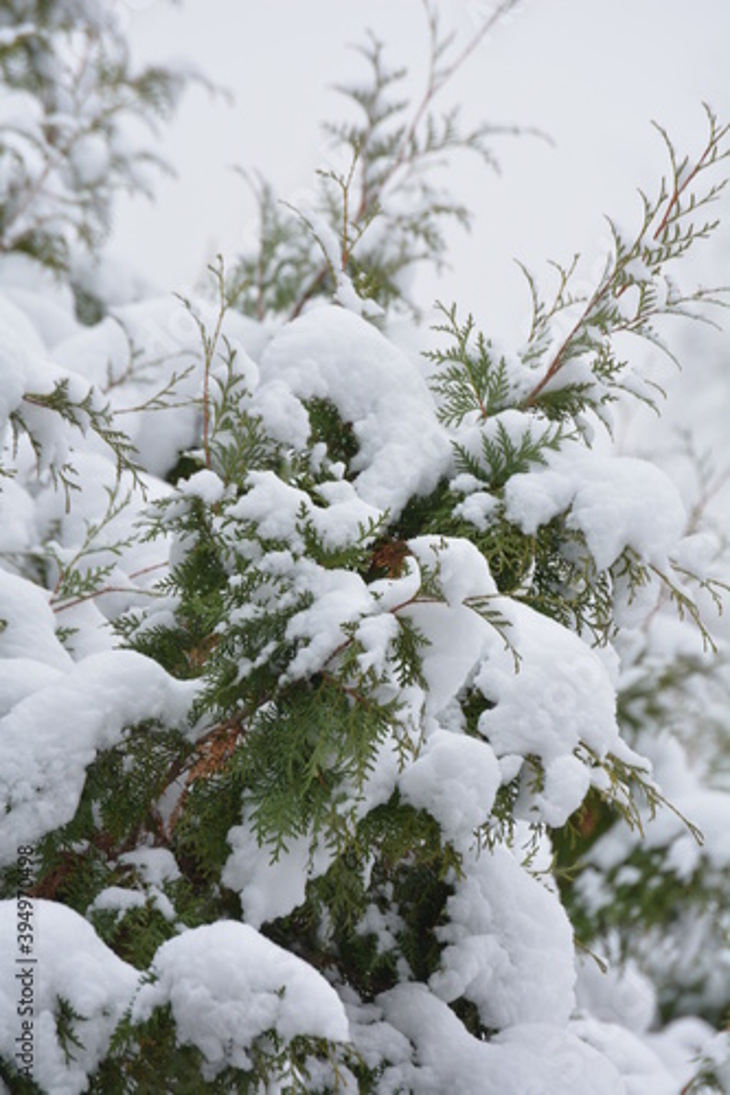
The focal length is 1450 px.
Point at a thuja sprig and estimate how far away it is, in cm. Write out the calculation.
Pixel: (632, 281)
Endpoints: (542, 406), (728, 128)
Size in the image = √((728 - 542)² + (406 - 128)²) = 334 px
True size ≈ 20.0 cm
Distance from the camera = focal length · true size / size in the image = 1450 · 20.0 / 334 = 86.8 cm
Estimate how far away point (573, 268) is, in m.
0.868
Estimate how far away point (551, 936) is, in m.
0.885
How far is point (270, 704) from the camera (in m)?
0.773
